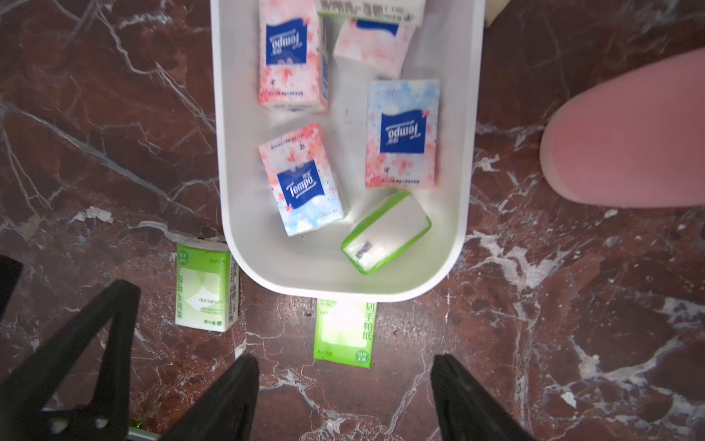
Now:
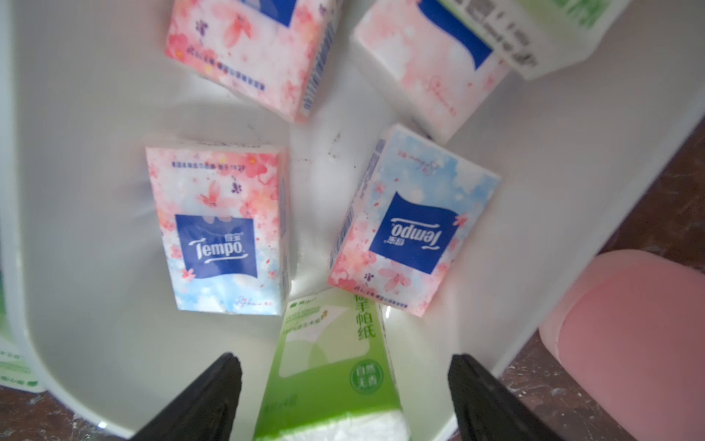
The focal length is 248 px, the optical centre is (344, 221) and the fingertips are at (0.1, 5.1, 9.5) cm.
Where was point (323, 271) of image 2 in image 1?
[366, 194]
